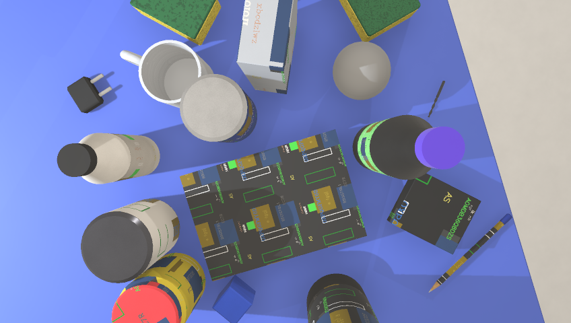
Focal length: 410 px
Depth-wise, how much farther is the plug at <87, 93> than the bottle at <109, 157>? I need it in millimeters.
113 millimeters.
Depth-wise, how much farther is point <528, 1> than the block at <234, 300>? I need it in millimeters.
793 millimeters.
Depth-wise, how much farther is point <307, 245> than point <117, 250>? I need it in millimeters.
75 millimeters.
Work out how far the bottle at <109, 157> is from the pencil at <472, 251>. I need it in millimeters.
I'd say 434 millimeters.
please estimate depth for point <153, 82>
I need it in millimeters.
474 millimeters from the camera.
